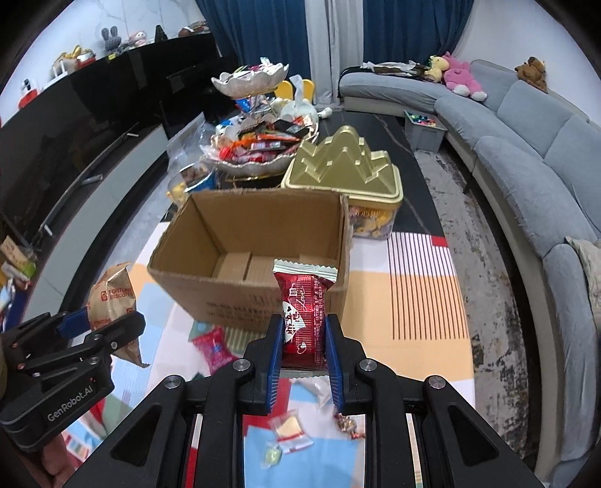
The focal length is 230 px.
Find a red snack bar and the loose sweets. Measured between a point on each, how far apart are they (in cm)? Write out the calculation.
Red snack bar: at (304, 315), depth: about 11.3 cm
Loose sweets: at (289, 436), depth: about 23.8 cm
Difference in the image plane: about 20.5 cm
Depth difference = 23.8 - 11.3 = 12.5 cm
Straight-line distance = sqrt(difference in the image plane^2 + depth difference^2) = sqrt(20.5^2 + 12.5^2) = 24.0 cm
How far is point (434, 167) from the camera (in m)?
1.260
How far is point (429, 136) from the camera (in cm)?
128.3
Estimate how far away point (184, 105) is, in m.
1.412
